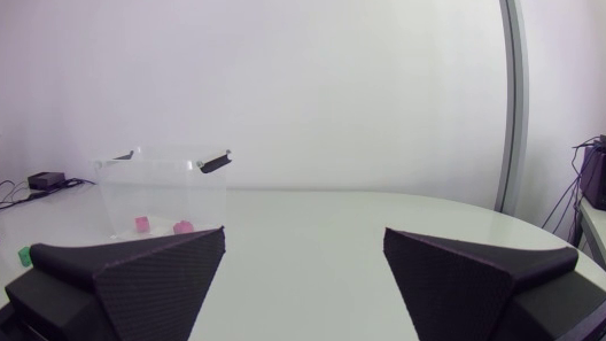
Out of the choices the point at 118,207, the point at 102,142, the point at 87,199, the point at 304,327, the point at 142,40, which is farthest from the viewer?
the point at 102,142

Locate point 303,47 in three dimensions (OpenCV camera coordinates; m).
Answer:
(0.001, -0.366, 0.720)

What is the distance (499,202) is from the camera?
592mm

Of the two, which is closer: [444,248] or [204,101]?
[444,248]

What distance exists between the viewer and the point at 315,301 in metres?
0.326

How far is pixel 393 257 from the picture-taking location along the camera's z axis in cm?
9.4

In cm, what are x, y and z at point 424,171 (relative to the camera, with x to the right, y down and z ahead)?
(39.8, 0.4, 79.5)

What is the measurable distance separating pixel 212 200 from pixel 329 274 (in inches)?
10.40

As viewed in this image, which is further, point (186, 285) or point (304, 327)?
point (304, 327)

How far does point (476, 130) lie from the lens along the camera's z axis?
29.68 inches

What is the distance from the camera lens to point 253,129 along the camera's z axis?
784 mm

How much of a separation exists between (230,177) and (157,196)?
0.424 metres

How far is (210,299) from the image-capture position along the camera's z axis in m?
0.320

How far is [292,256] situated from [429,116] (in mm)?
617

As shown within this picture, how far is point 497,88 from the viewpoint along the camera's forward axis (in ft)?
2.342

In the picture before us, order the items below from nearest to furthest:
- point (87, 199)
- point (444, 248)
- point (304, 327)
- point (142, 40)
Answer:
point (444, 248) → point (304, 327) → point (87, 199) → point (142, 40)

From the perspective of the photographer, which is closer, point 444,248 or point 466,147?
point 444,248

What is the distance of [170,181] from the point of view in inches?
15.01

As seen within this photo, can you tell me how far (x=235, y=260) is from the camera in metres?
0.426

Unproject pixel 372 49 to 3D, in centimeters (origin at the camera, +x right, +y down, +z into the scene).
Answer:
(21.0, -36.6, 71.3)

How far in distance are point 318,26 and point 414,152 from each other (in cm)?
49.4

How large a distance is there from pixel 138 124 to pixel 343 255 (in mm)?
809

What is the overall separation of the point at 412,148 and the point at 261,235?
0.547 meters
